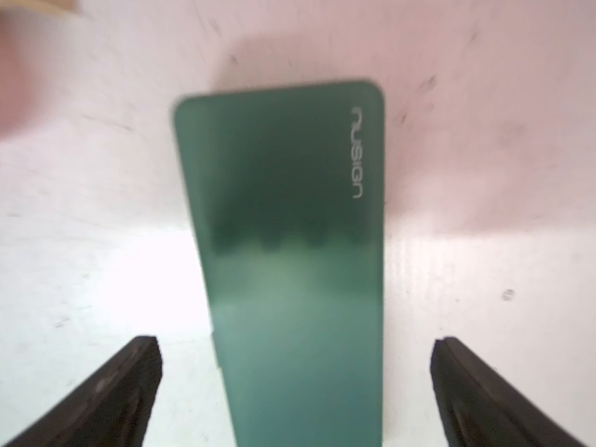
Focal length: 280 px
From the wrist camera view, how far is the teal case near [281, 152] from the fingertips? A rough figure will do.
6 centimetres
